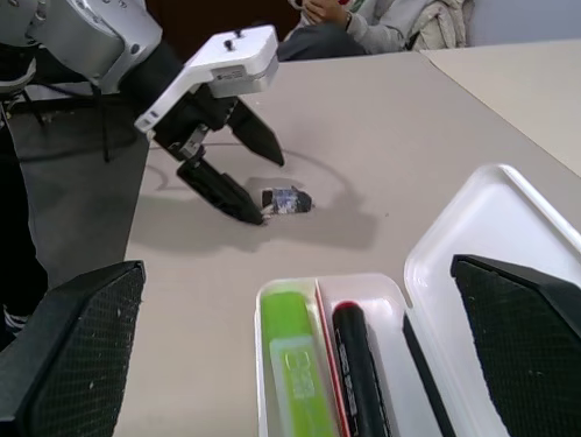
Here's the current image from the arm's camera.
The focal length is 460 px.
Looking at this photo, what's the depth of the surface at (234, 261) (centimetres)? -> 33.7 cm.
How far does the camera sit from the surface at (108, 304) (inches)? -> 3.1 in.
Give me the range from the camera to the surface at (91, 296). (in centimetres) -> 7.2 cm.
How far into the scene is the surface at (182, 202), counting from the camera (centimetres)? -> 40.3 cm.
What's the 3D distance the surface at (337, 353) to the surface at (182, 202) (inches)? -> 8.3 in.
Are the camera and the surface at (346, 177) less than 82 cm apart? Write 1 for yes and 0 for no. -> 1
